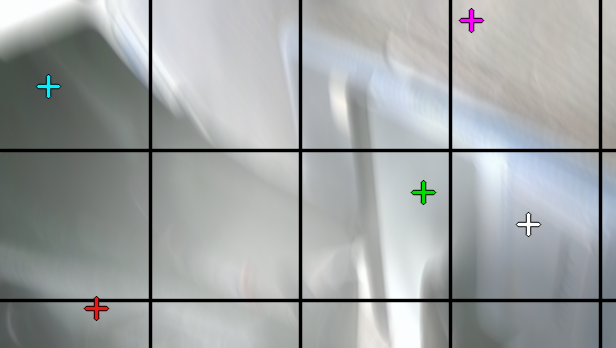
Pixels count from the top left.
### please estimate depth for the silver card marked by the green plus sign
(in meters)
0.143

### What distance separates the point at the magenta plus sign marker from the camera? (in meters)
0.120

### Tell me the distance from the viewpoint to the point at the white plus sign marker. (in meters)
0.111

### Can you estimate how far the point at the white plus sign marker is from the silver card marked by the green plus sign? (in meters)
0.036

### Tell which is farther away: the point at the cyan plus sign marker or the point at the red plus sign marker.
point at the cyan plus sign marker

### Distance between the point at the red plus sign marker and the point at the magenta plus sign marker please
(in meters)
0.119

